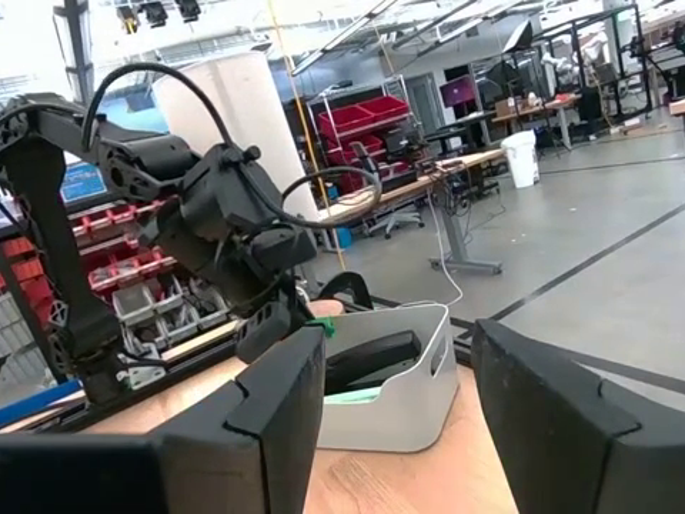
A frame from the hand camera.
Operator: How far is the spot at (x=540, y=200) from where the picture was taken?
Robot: Roughly 178.4 inches
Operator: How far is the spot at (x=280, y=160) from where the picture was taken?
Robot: Roughly 24.3 inches
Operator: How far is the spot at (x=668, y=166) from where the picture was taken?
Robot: Roughly 168.1 inches
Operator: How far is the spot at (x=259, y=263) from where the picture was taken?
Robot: Roughly 16.9 inches
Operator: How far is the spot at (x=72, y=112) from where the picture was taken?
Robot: Roughly 19.1 inches
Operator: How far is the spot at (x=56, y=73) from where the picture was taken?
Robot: Roughly 160.5 inches
